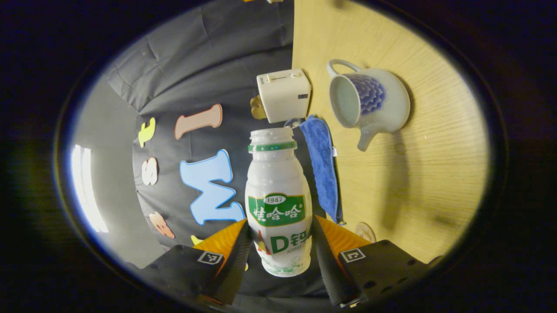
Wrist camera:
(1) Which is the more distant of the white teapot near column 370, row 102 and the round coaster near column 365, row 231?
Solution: the round coaster
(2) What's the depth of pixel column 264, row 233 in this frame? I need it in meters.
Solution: approx. 0.100m
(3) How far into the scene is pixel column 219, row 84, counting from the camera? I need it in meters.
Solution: approx. 0.637m
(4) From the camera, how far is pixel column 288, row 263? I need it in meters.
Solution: approx. 0.106m
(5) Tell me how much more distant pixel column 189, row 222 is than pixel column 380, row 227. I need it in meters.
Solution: approx. 0.413m
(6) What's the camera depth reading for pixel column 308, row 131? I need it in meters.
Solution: approx. 0.452m
